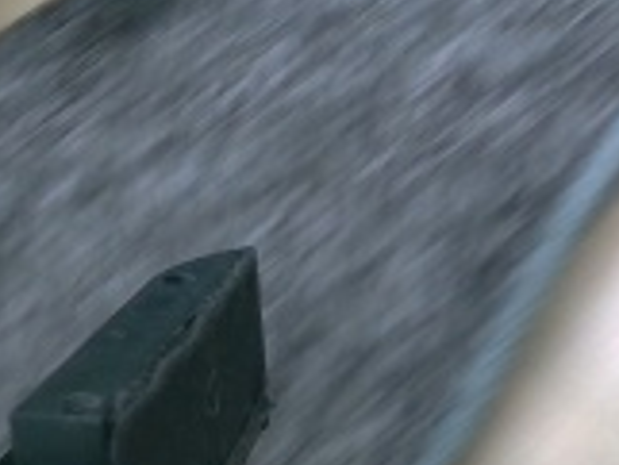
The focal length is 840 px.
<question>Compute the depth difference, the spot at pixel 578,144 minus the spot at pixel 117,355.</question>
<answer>roughly 8.0 cm</answer>
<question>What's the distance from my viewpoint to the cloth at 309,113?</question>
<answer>roughly 17.7 cm</answer>
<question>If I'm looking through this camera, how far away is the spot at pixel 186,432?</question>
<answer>roughly 7.7 cm</answer>
